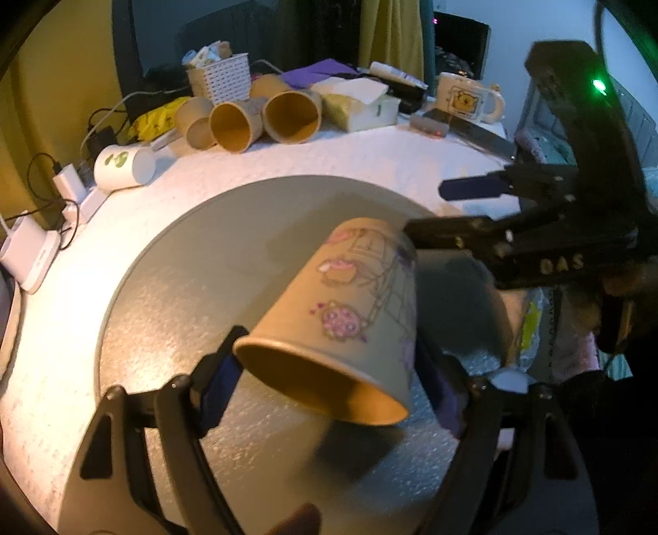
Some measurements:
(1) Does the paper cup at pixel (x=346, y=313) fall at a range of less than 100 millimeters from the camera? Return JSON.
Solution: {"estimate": true}
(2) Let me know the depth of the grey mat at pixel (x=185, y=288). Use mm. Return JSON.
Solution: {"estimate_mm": 161}
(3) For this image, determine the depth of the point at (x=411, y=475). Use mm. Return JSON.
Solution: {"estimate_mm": 90}
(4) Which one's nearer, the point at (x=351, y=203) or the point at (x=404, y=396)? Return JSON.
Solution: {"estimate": "point at (x=404, y=396)"}
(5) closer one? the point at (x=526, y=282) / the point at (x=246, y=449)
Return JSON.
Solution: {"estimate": "point at (x=526, y=282)"}
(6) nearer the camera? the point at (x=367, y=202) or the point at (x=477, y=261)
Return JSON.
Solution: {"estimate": "point at (x=477, y=261)"}
